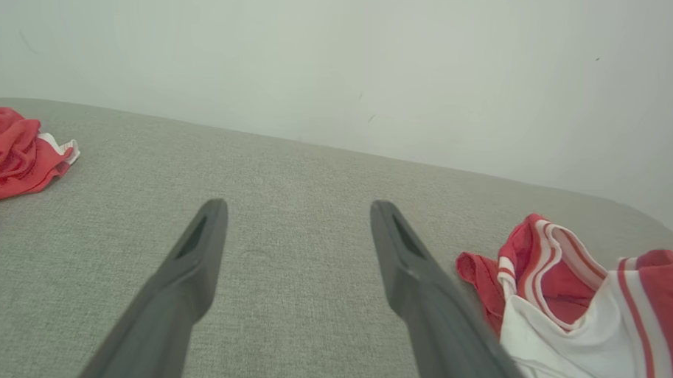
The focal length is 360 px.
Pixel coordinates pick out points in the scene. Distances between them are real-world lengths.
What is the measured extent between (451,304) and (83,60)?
0.663 metres

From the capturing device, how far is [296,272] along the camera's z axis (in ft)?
0.817

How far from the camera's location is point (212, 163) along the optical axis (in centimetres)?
34.6

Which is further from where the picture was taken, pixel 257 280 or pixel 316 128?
pixel 316 128

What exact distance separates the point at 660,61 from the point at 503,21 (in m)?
0.359

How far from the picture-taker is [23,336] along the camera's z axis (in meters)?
0.159

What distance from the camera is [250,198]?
30.8 centimetres

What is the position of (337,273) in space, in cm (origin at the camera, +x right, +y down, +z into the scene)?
(0.1, 6.2, 26.0)

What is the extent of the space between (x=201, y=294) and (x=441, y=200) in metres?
0.373

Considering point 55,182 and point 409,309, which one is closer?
point 409,309

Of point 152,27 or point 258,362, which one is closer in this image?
point 258,362

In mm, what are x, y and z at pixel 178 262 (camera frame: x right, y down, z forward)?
(-36, 17, 77)

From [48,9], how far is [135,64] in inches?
5.65

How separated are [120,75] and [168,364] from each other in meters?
0.623

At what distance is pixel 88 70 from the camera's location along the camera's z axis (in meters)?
0.530

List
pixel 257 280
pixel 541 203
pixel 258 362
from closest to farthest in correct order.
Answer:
pixel 258 362 → pixel 257 280 → pixel 541 203

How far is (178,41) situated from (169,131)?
0.766 ft

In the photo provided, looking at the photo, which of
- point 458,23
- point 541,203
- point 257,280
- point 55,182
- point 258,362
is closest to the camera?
point 258,362

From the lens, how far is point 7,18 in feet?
1.534

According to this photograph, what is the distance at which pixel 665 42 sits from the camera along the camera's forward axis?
0.728 metres

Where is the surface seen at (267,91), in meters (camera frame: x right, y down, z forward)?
(-0.120, -0.172, 0.612)

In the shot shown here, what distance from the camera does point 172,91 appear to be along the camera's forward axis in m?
0.577

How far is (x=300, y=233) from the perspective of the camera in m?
0.285
